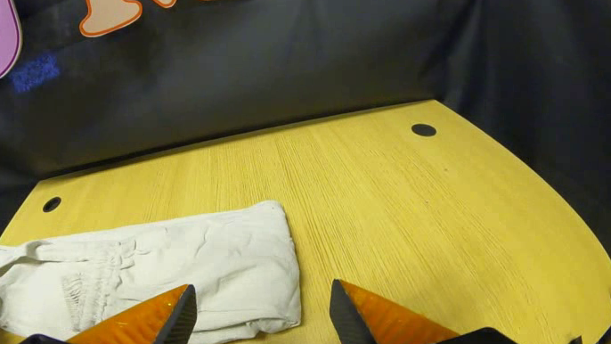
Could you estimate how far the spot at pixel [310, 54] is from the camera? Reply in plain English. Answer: Maybe 55.5 centimeters.
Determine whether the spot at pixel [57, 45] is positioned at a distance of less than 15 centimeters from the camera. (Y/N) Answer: N
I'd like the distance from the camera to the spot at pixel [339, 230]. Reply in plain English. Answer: About 39.1 centimeters from the camera.
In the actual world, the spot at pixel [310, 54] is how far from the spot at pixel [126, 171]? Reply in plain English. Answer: Roughly 51.0 centimeters in a straight line.
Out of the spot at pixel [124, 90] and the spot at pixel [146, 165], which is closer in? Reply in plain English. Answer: Pretty sure it's the spot at pixel [124, 90].
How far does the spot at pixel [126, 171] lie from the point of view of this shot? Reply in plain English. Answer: Approximately 56.5 centimeters.
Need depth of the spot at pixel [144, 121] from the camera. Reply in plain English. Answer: The camera is 55.1 centimeters from the spot at pixel [144, 121].
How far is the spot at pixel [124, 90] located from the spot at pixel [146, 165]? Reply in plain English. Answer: Roughly 20.3 centimeters in a straight line.
